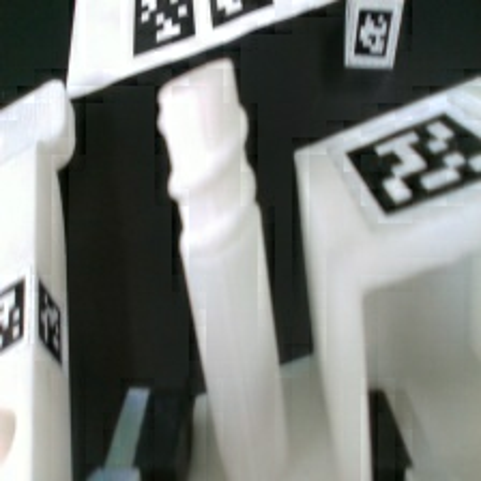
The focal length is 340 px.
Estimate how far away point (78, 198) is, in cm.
21.8
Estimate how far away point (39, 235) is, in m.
0.180
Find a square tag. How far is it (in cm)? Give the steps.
Location: (157, 24)
Endpoints: (134, 27), (194, 27)
Span in pixels = 194 - 134 = 60 px
Real span ≈ 5.0 cm
Depth = focal length × real span / span in pixels = 340 × 5.0 / 60 = 28.3 cm
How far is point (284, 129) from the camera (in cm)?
21.7
